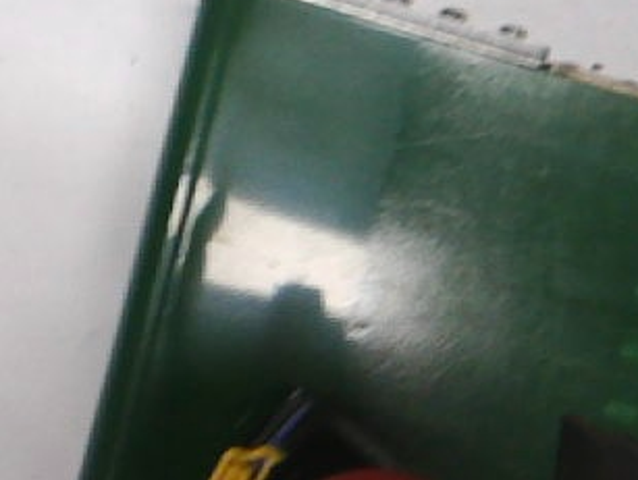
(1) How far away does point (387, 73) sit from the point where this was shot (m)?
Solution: Its depth is about 0.235 meters.
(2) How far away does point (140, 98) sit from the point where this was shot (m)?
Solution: Its depth is about 0.294 meters.
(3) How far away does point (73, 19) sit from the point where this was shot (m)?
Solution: Its depth is about 0.291 meters.
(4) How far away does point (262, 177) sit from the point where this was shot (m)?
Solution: Its depth is about 0.233 meters.
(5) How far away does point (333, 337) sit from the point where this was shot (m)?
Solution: Its depth is about 0.236 meters.
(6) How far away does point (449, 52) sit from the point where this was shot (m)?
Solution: Its depth is about 0.237 meters.
